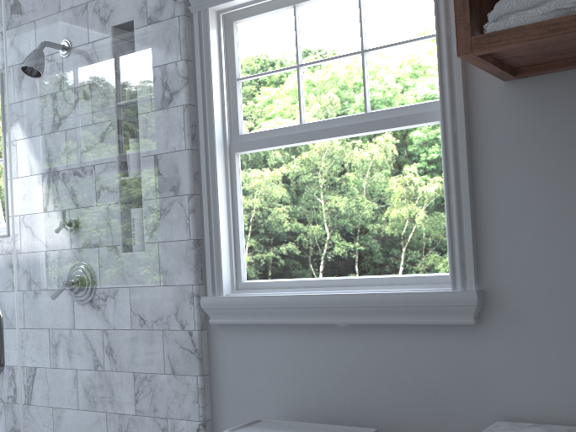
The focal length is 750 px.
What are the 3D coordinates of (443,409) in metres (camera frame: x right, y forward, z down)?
(0.46, 2.17, 0.57)

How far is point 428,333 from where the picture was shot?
7.22 ft

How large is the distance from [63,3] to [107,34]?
44cm

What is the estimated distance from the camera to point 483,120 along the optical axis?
2.12 m

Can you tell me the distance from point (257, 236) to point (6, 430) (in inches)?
412

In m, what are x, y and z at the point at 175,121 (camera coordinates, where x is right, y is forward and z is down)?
(-0.93, 6.22, -0.78)

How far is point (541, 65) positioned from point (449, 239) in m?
0.54

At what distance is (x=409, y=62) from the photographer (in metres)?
15.2

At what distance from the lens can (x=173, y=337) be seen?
5.29 metres

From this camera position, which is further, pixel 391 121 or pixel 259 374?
pixel 259 374

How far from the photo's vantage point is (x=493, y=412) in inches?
82.1

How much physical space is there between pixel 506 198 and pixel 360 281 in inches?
21.5

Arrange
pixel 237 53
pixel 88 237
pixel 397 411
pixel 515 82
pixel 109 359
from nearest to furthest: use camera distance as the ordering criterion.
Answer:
pixel 515 82, pixel 397 411, pixel 237 53, pixel 109 359, pixel 88 237

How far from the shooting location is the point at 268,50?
629 inches

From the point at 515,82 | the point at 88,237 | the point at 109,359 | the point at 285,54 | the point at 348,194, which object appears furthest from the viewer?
the point at 285,54

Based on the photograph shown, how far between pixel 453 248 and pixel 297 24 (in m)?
0.97

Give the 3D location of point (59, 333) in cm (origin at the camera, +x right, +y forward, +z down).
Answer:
(-153, 500, 78)

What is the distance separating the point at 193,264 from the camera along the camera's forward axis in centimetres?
267

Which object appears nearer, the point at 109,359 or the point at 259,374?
the point at 259,374

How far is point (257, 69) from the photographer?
627 inches

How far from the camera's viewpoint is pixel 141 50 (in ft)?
21.0

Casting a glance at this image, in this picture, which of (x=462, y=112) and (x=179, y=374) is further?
(x=179, y=374)

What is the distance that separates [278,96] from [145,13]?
9.25 metres
